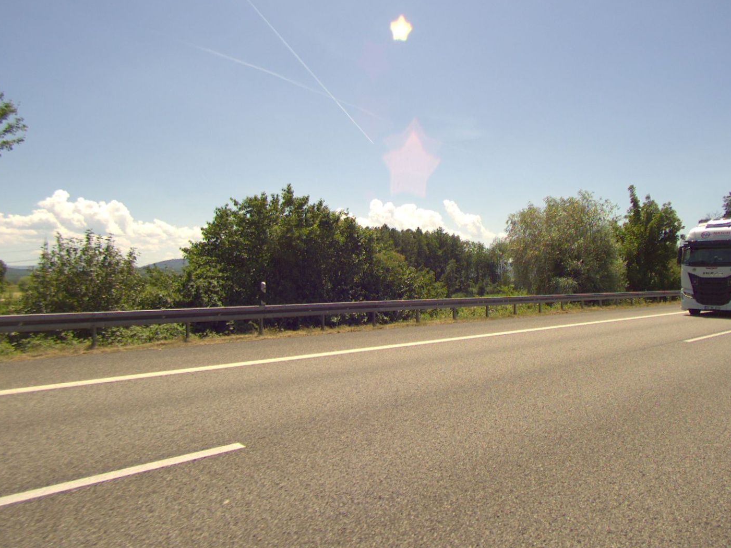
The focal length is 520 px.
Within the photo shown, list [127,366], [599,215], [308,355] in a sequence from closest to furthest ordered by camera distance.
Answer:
1. [127,366]
2. [308,355]
3. [599,215]

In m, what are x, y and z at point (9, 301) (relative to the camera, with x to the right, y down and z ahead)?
(-9.09, 0.68, 13.17)

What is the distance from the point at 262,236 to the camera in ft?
54.3

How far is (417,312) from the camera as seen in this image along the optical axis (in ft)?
66.2

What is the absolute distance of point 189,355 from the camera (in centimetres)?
961

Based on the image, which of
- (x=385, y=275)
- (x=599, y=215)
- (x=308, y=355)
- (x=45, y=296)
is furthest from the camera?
(x=599, y=215)

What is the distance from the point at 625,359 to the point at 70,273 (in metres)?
12.7

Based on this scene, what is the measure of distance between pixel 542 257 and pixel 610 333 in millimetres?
17916

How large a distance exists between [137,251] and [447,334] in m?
9.66

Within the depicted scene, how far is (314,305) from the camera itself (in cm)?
1415

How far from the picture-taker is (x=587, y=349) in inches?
418

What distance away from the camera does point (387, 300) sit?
52.2 ft

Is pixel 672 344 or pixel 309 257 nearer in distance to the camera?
pixel 672 344

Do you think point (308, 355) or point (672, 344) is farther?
point (672, 344)

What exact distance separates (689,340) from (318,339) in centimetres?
860

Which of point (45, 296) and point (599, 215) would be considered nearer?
point (45, 296)

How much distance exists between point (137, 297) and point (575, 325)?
1278 centimetres

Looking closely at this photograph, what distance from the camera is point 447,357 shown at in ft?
30.3

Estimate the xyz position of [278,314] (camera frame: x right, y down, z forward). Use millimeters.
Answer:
(-2253, 1021, 13413)

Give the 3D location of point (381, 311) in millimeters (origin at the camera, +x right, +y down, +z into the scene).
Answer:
(562, 1287, 18704)

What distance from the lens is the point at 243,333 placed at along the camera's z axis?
12.8 meters

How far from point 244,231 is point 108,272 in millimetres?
4552

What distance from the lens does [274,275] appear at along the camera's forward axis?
16.6 metres
